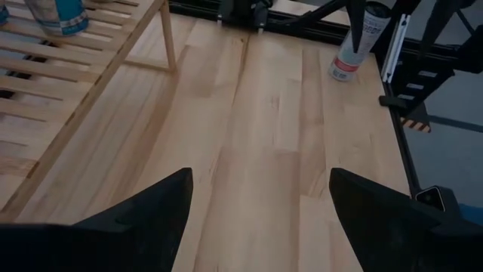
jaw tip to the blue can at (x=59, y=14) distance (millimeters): 305
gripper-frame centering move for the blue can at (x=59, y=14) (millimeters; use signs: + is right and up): -213, 92
